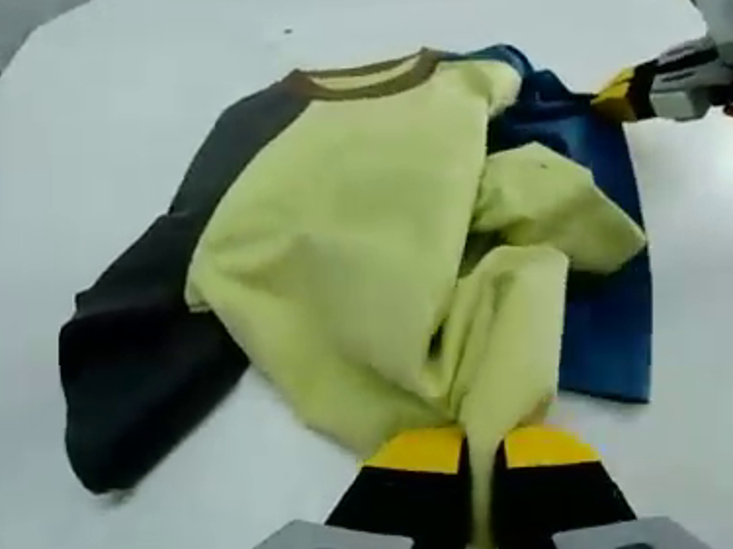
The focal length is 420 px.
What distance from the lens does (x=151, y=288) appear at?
185 mm

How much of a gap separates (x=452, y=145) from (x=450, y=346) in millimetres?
99

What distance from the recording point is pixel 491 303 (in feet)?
0.464

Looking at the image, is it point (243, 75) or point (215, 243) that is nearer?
point (215, 243)

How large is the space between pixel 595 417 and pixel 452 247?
10.2cm

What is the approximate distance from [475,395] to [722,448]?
0.149 meters

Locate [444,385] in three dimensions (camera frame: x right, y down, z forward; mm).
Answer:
(25, 38, 135)

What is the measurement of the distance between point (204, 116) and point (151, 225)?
12.4cm

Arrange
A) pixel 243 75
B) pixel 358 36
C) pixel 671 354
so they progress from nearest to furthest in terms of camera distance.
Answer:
pixel 671 354 < pixel 243 75 < pixel 358 36

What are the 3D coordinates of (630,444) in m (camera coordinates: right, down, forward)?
(0.113, 0.082, 0.149)

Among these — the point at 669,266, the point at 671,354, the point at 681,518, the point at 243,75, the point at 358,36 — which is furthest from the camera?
the point at 358,36

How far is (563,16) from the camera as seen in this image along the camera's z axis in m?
0.452

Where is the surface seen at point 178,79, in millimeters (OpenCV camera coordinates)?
(-192, -175, 338)

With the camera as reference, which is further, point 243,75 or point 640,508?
point 243,75

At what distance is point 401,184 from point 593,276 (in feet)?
0.354

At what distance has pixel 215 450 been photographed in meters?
0.161

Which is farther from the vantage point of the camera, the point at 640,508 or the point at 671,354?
the point at 671,354

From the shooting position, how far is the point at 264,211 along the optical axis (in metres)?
0.194

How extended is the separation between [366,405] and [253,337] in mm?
57

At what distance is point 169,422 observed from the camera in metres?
0.161

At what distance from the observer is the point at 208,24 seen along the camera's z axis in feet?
1.377

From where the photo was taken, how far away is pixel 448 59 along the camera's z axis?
0.327 meters

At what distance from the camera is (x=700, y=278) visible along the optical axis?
19.6cm
